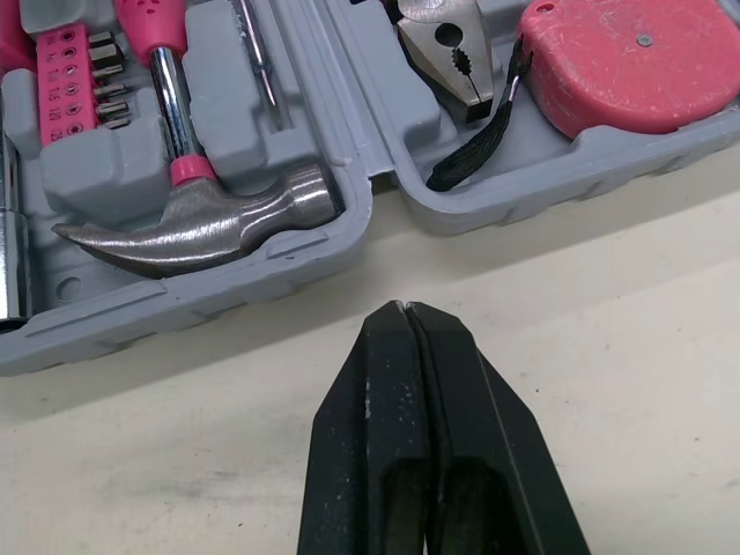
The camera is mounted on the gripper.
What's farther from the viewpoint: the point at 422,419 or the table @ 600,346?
Of the point at 422,419 and the table @ 600,346, the one sitting further away is the table @ 600,346.
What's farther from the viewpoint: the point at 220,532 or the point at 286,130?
Of the point at 220,532 and the point at 286,130, the one sitting further away is the point at 286,130.
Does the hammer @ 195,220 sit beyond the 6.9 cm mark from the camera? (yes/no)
yes
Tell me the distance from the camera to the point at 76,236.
The depth of the point at 76,236 is 12.1 cm.
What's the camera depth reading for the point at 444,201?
Looking through the camera, the point at 444,201 is about 11.7 cm away.
